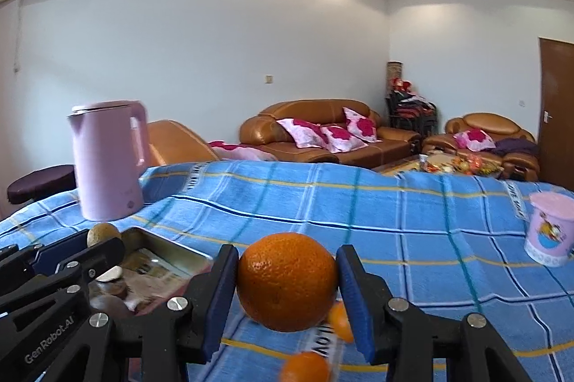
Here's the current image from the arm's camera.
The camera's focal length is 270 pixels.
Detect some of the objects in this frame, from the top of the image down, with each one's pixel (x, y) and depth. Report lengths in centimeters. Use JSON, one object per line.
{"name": "brown leather sofa", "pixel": [498, 127], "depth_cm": 272.9}
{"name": "pink floral pillow", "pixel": [364, 128], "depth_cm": 304.2}
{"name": "brown leather sofa", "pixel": [262, 131], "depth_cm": 250.7}
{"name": "pink floral pillow", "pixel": [305, 134], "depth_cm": 241.0}
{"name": "pink floral pillow", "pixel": [474, 139], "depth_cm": 268.6}
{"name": "pink floral pillow", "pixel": [339, 140], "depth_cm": 258.3}
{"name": "brown leather sofa", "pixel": [171, 142], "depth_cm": 124.5}
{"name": "pink electric kettle", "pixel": [111, 146], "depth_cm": 41.1}
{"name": "pink floral pillow", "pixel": [225, 151], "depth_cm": 154.0}
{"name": "metal tray", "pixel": [186, 258], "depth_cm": 28.4}

